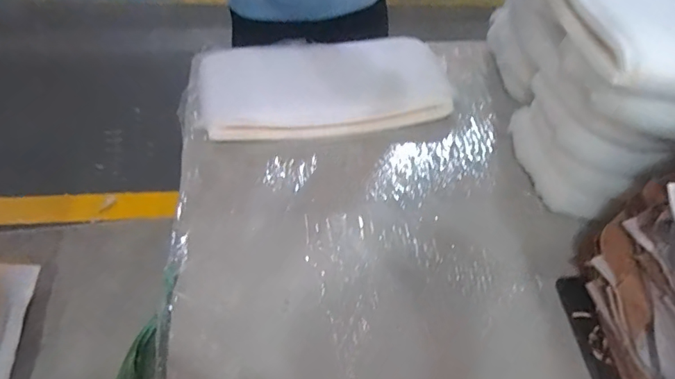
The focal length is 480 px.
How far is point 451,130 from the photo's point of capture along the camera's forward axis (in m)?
0.935

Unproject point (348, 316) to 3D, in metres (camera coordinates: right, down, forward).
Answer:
(0.016, 0.185, 0.703)

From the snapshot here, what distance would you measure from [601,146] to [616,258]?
191 millimetres

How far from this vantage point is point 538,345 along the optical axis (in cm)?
67.1

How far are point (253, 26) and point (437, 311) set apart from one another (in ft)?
2.465

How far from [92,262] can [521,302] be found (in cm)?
134.6

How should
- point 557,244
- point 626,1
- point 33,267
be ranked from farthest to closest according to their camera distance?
1. point 33,267
2. point 557,244
3. point 626,1

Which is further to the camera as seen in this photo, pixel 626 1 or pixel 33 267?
pixel 33 267

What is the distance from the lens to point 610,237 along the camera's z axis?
638 millimetres

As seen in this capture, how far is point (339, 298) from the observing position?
0.716 meters

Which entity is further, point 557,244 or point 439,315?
point 557,244

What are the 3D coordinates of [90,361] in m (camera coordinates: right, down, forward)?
(-0.716, 0.500, 1.405)

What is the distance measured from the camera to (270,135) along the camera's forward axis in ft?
2.855

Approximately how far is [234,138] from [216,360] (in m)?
0.381

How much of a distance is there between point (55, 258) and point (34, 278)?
150 mm

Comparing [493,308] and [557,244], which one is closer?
[493,308]

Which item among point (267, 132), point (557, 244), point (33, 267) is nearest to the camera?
point (557, 244)

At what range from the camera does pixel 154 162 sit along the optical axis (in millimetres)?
2052

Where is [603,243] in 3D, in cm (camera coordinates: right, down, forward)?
(35.1, 7.2, 63.8)

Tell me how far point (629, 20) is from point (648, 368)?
449mm

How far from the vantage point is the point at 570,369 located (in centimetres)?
64.3

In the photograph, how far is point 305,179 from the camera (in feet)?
2.798

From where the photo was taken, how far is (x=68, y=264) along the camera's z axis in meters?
1.528
